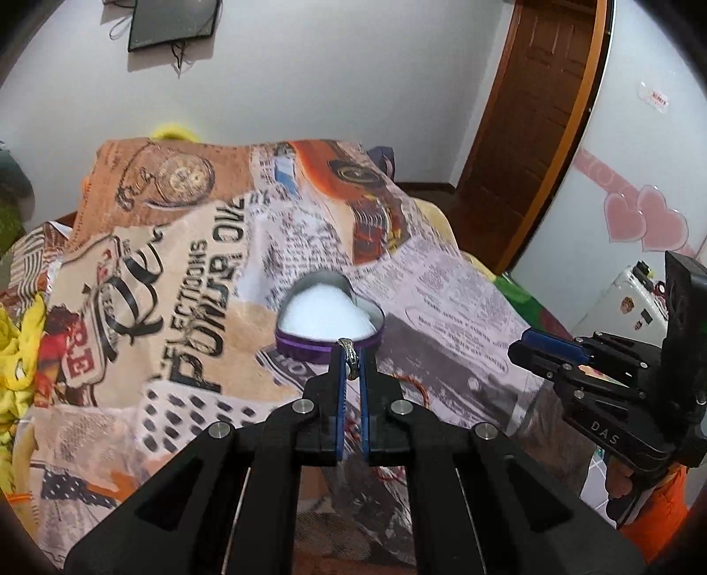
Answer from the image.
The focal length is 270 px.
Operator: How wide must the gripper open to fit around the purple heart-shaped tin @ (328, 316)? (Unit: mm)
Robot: about 99 millimetres
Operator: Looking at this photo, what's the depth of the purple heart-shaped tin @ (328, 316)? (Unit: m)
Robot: about 0.261 metres
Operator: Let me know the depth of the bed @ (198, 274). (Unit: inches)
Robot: about 11.0 inches
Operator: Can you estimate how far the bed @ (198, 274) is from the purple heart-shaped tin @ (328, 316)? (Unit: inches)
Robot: about 6.4 inches
